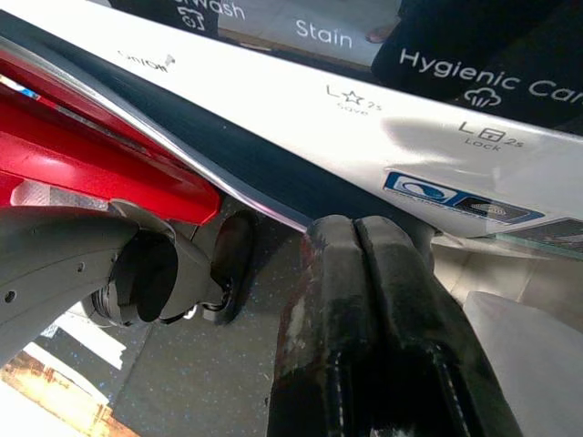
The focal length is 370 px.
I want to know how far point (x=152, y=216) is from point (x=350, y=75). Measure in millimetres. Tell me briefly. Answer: The distance is about 297 mm.
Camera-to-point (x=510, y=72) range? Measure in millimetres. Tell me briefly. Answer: Point (x=510, y=72) sits about 77 mm away.
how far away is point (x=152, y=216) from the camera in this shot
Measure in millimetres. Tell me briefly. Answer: I'd say 348 mm.
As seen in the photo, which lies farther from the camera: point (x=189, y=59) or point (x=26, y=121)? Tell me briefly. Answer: It would be point (x=26, y=121).
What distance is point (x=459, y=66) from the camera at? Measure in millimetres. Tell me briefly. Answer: Estimated at 79 mm.
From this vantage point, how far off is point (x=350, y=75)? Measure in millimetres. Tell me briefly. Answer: It's 91 mm away.
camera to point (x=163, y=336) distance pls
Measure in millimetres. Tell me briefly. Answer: 701 mm, roughly.
